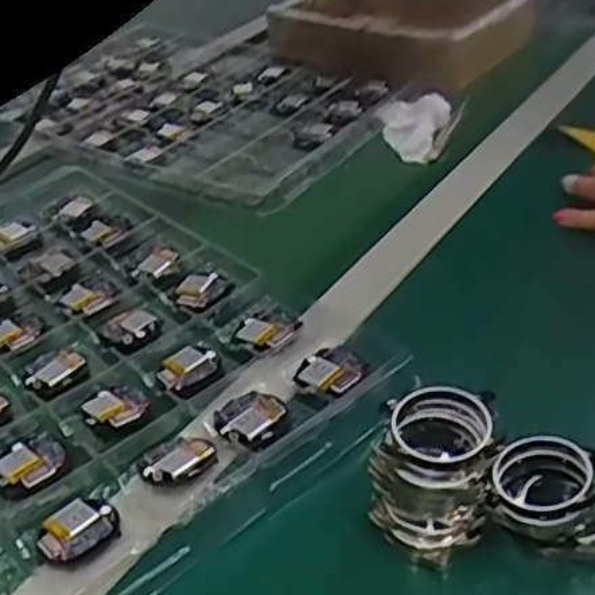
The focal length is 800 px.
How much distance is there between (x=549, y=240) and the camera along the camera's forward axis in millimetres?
590

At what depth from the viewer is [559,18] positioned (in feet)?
3.233

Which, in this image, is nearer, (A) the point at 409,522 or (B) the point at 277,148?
(A) the point at 409,522

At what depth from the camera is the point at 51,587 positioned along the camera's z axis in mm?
388

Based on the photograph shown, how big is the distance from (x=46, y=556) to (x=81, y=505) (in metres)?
0.032

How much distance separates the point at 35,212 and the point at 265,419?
0.360m

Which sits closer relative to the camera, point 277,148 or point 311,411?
point 311,411

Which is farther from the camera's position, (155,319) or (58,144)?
(58,144)

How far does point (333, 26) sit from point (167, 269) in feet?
1.522

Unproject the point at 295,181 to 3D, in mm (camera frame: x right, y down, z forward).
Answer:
(-2, -105, 726)

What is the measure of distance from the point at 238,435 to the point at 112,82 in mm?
607

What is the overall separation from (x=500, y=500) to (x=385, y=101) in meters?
0.556

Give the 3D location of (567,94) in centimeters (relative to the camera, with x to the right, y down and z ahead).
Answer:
(26.5, -19.9, 79.1)

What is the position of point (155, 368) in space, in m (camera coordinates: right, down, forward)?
(-0.093, 0.046, 0.523)

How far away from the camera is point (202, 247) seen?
2.036ft

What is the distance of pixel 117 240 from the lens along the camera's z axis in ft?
2.172

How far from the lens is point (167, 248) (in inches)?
25.24

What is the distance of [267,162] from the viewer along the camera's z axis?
736mm

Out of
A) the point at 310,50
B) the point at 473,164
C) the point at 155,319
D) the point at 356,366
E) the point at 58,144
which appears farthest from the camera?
the point at 310,50

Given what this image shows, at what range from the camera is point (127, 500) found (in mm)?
427

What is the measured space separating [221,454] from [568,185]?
0.381 m

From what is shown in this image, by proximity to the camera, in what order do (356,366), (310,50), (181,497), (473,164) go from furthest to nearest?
(310,50) > (473,164) > (356,366) > (181,497)

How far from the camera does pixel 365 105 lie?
0.836 meters
